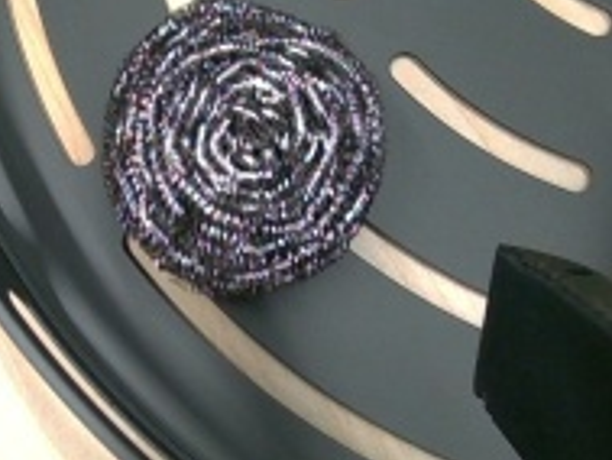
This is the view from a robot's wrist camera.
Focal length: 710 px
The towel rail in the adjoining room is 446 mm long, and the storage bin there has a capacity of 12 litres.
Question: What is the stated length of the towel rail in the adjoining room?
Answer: 446 mm

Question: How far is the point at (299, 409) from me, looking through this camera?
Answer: About 17.5 cm.

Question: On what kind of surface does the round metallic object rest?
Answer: A dark grey slotted surface

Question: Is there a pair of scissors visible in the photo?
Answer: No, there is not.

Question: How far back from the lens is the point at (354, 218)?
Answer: About 14.9 cm.

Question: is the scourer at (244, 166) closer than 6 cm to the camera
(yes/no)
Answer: No.

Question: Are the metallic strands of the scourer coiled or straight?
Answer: Coiled

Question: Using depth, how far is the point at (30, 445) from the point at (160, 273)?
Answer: About 5.3 cm.

